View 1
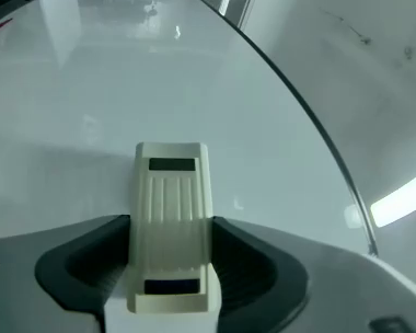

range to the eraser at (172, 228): 9.4 cm
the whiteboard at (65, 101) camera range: 13.2 cm
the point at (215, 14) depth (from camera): 47.9 cm
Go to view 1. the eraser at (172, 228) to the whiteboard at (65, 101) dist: 17.8 cm
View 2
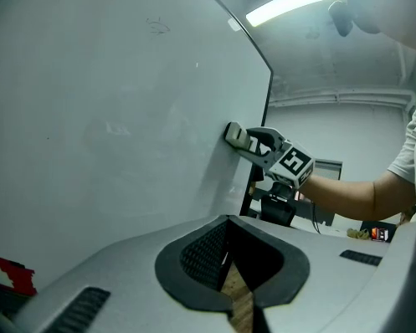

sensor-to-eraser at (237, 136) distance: 30.6 cm
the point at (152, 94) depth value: 20.1 cm
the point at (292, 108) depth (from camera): 196.7 cm
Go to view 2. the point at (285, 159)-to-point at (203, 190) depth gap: 7.9 cm
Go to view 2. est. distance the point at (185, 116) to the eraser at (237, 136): 13.5 cm
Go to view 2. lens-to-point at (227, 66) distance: 28.5 cm
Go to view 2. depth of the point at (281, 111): 214.3 cm
